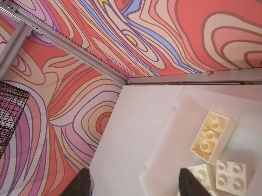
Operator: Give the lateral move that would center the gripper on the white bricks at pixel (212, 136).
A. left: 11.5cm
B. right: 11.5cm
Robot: B
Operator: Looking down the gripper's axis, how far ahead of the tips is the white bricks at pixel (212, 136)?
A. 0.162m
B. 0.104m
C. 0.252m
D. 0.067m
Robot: B
